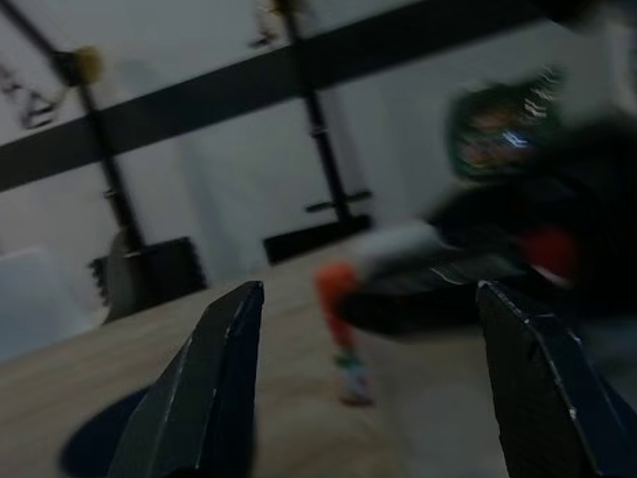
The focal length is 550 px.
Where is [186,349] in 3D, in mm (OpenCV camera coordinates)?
(-20, 16, 82)

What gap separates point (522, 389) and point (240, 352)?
0.044 meters

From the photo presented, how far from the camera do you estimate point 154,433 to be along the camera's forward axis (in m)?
0.069

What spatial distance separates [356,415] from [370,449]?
0.040m

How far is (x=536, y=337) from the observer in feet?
0.262

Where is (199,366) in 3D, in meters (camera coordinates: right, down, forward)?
(-0.017, 0.018, 0.077)

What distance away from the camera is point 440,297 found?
0.487 feet

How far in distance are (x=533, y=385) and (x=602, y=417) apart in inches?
0.46

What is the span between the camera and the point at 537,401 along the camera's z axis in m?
0.078

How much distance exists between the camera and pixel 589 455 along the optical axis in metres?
0.065

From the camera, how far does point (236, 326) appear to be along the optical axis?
0.087 m

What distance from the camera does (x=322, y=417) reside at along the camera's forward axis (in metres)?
0.342

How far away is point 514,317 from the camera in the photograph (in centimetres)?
8.8

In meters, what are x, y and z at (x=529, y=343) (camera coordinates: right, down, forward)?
(0.032, 0.016, 0.082)

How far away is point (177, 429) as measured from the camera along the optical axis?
0.226ft
